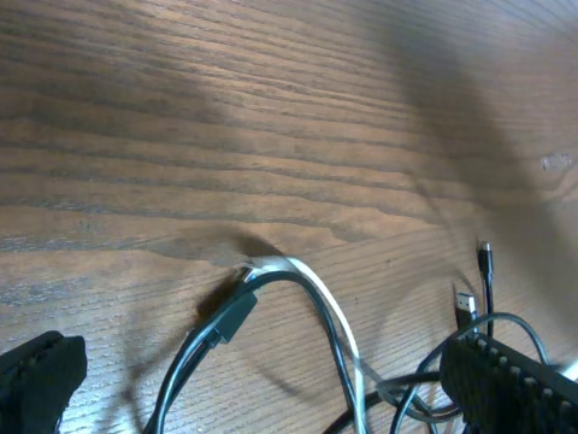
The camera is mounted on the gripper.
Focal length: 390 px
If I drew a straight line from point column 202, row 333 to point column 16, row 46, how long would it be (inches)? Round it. 5
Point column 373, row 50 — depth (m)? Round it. 0.27
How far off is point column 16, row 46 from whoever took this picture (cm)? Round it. 14
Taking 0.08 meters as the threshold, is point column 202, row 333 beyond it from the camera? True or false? true
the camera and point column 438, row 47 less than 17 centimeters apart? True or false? false
